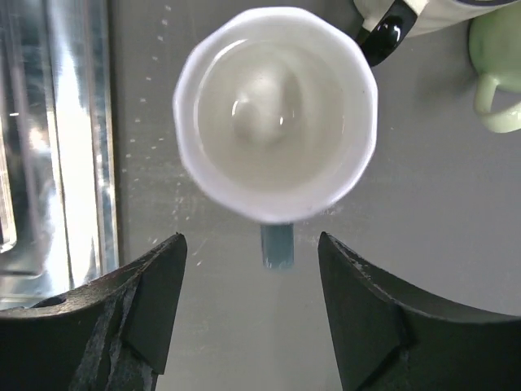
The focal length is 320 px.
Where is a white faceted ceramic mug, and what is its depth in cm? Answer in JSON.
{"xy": [313, 164], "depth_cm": 13.5}
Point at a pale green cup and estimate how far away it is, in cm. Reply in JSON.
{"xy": [494, 40], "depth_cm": 20.0}
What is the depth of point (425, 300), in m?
0.077
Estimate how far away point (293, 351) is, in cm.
29.2
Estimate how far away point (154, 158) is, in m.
0.241
